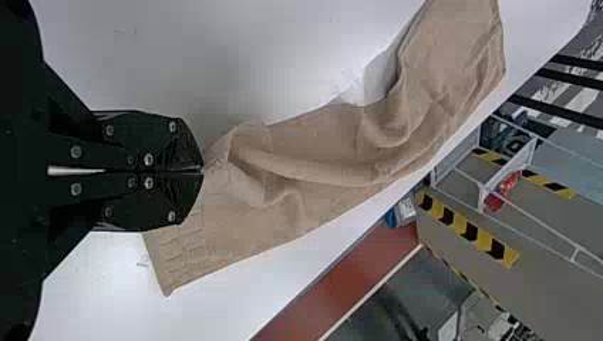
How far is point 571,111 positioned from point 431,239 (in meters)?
1.386

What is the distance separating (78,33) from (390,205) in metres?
0.579

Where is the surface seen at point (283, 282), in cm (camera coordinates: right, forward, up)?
(-4.1, 56.8, -20.8)

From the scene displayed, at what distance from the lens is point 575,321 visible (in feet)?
5.915

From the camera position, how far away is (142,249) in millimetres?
368

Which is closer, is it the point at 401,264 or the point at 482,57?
the point at 482,57

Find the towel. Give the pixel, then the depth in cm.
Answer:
[313,164], 42.3 cm

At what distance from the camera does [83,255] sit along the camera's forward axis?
0.330m

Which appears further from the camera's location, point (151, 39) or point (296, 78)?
point (296, 78)

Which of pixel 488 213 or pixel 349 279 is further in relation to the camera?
pixel 349 279

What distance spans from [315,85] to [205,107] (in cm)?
14.3

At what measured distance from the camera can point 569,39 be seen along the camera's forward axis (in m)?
0.770

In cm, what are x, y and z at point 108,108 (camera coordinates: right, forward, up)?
(-17.9, 27.8, 5.5)

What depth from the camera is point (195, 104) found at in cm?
32.1

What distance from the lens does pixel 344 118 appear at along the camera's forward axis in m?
0.444

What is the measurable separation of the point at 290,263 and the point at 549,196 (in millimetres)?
2310

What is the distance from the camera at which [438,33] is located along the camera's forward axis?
472 mm

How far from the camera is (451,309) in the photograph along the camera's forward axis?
5286 millimetres
